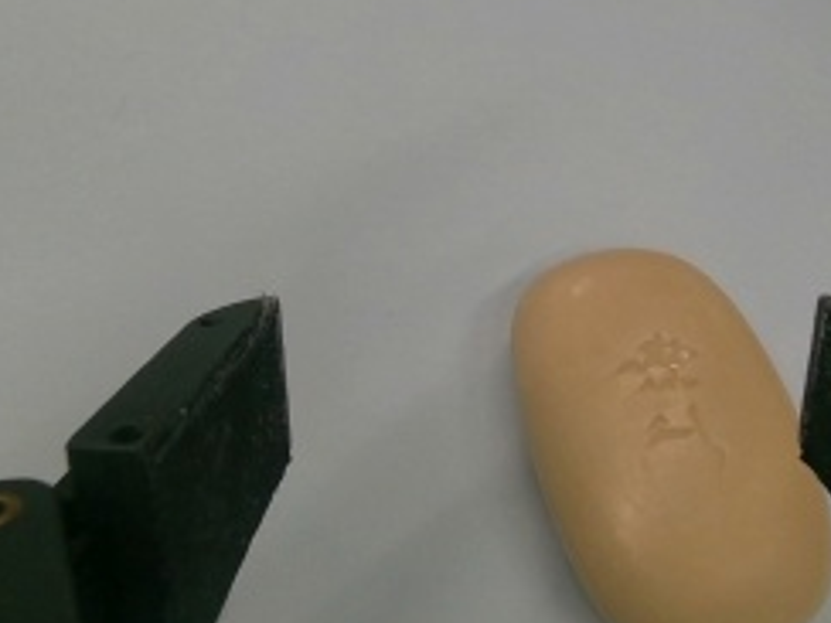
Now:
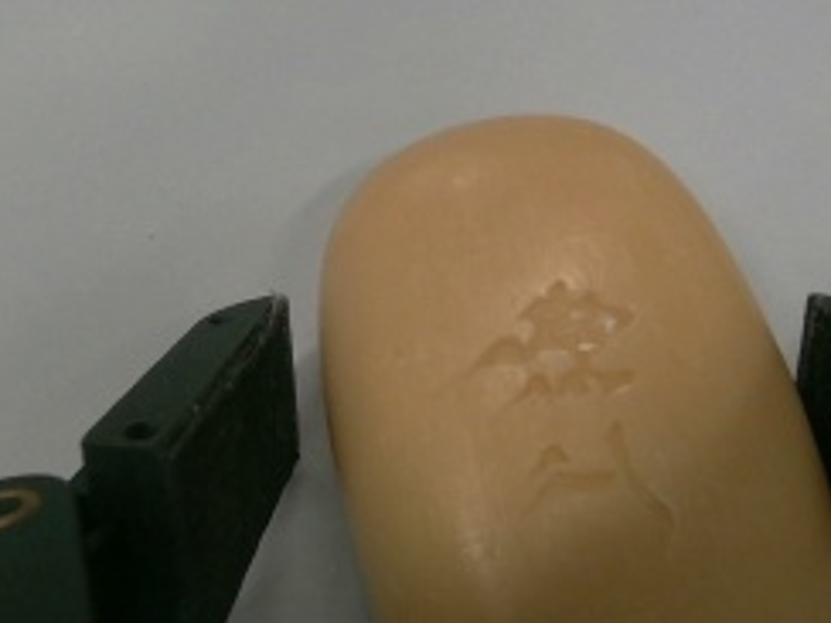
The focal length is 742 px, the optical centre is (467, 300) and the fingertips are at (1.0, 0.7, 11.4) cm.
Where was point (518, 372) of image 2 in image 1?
[638, 377]
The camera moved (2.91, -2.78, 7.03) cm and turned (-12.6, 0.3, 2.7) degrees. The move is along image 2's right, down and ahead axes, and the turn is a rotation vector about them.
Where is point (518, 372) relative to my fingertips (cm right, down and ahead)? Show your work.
In image 1: (638, 377)
Lens distortion: small
Corrected for the turn = (638, 377) rotated by (12.6, -0.3, -2.7) degrees = (634, 205)
Shift in y = 205 - 372 = -167 px
Pixels from centre = 205 - 300 = -95 px
Depth = (focal length * move down - pixels from centre * move ahead) / shift = (742 * (-2.78) - (-95) * 7.03) / (-167) = (-2062.76 - (-667.85)) / (-167) = -1394.91 / (-167) = 8.4 cm
Right of the camera = (x - centre x) * depth / focal length = (518 - 467) * 8.4 / 742 = 0.6 cm
Down from the camera = (y - centre y) * depth / focal length = (372 - 300) * 8.4 / 742 = 0.8 cm
Offset = (right, down, depth) - fingertips = (0.6, 0.8, 8.4) - (1.0, 0.7, 11.4) = (-0.4, 0.1, -3.0) cm
Would closing now pinch that exact spot? maybe
